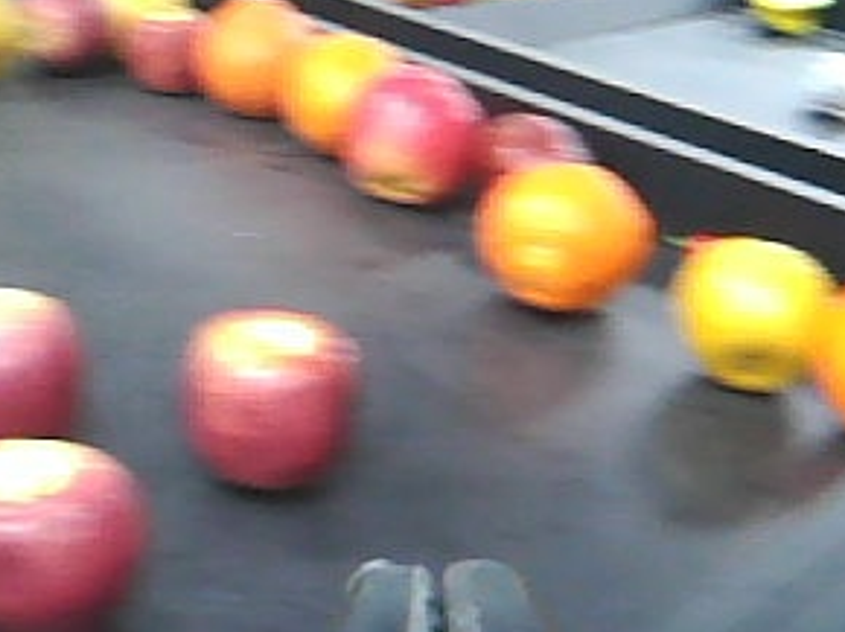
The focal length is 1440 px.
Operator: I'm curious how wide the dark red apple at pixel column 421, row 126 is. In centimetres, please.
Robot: 9.6 cm
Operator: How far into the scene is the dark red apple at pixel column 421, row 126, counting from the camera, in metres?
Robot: 0.989 m
